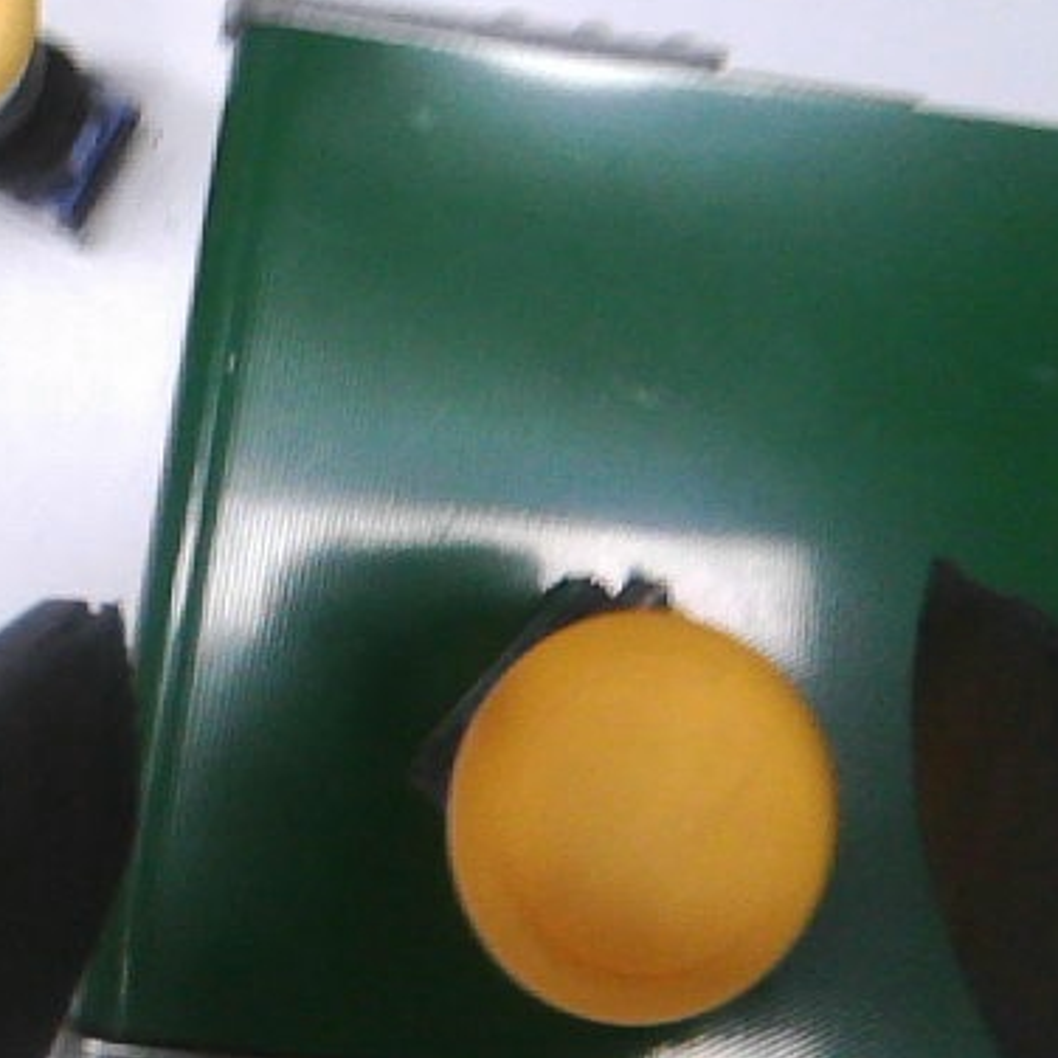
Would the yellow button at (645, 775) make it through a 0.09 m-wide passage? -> yes
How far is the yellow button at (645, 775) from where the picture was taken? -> 0.136 m
